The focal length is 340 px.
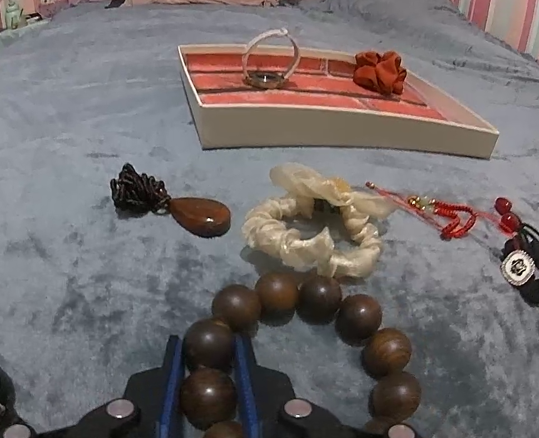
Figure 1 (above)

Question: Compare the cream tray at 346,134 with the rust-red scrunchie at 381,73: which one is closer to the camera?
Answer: cream tray

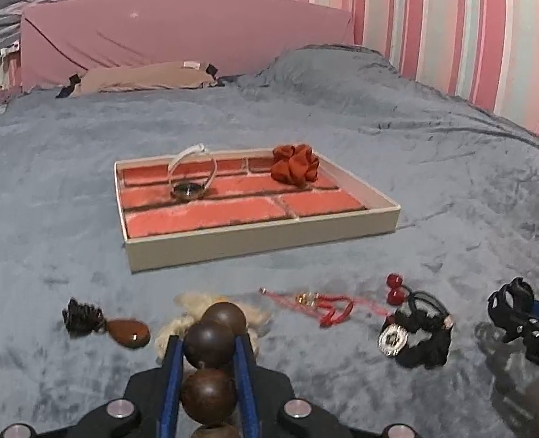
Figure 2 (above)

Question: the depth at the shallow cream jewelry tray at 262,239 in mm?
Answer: 343

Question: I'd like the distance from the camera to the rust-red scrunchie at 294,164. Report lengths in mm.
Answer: 514

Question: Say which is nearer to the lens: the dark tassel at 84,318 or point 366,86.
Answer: dark tassel at 84,318

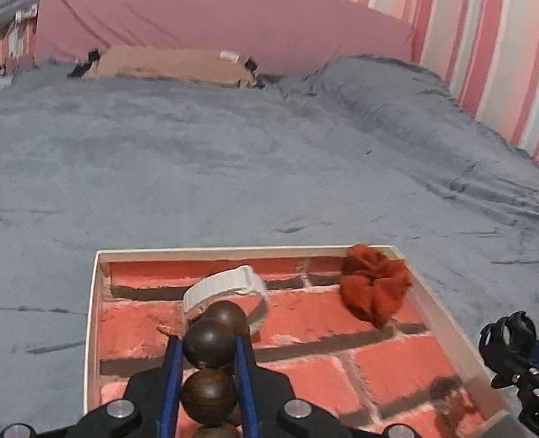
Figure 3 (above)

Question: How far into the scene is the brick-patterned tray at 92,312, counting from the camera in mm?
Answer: 221

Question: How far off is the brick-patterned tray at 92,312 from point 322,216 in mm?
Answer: 350

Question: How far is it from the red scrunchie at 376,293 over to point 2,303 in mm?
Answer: 350

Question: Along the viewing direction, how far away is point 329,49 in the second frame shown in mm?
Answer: 1730

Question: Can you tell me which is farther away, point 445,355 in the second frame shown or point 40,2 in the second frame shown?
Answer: point 40,2 in the second frame shown

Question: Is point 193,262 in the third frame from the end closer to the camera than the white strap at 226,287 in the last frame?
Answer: Yes.

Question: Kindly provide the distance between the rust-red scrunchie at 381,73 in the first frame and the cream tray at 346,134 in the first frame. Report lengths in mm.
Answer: 210

